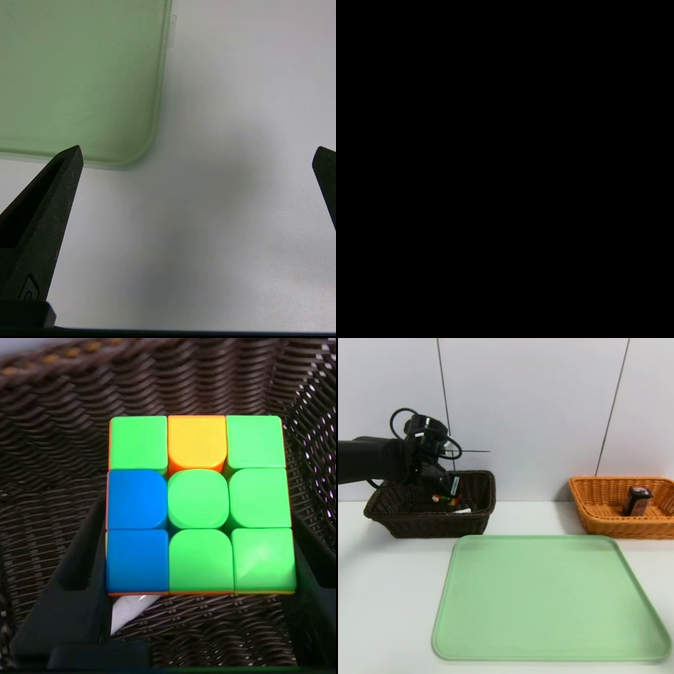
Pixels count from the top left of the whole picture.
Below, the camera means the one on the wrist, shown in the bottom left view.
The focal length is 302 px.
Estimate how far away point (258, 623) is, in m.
0.197
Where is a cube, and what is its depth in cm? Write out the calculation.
Pixel: (199, 504)
Endpoints: (168, 498), (228, 498)
Apparent size = 228 - 168 = 60 px
Actual size ~ 2.0 cm
Depth = focal length * actual size / apparent size = 302 * 2.0 / 60 = 10.1 cm
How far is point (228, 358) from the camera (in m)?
0.159
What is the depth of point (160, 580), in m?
0.093
